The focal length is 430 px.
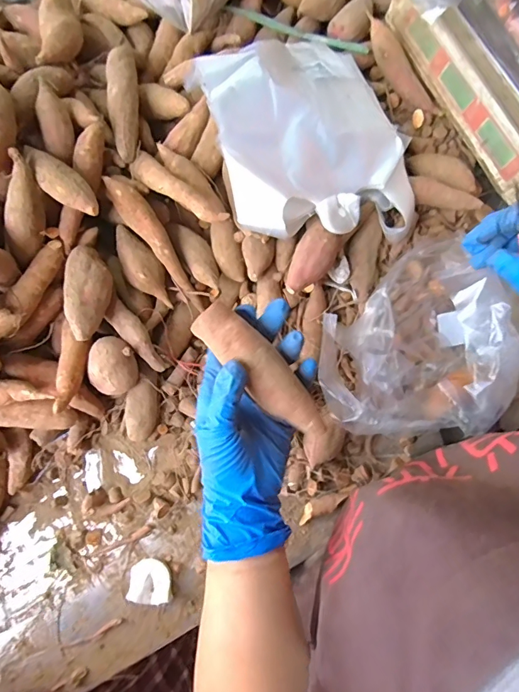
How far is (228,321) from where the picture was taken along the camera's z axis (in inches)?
12.48

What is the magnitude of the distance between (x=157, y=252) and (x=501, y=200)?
0.424 meters

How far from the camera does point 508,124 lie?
19.39 inches

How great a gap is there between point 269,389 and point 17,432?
32.3 cm

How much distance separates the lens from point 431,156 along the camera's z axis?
532 mm

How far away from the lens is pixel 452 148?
0.569 m

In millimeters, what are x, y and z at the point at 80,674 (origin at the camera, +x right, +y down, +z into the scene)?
(-189, 345, 457)

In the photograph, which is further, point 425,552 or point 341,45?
point 341,45

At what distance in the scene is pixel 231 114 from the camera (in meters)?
0.423

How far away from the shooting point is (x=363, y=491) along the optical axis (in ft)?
1.096

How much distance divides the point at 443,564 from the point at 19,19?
2.314 feet

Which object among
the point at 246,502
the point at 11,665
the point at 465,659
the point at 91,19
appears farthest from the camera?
the point at 91,19

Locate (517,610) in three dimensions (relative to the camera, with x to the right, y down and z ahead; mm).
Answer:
(102, 105, 172)

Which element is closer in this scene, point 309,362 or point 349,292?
point 309,362

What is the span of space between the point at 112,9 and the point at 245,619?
2.150 ft

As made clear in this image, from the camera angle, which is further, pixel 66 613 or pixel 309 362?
pixel 66 613

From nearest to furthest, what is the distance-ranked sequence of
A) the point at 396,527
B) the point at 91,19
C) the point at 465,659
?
1. the point at 465,659
2. the point at 396,527
3. the point at 91,19

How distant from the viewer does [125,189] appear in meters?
0.442

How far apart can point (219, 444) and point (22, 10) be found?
0.588 m

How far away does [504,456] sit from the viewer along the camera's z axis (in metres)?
0.302

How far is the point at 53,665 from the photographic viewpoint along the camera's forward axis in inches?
18.08

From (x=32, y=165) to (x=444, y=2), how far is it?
1.551 feet

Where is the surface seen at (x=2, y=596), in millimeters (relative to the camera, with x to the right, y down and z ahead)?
(-281, 274, 474)
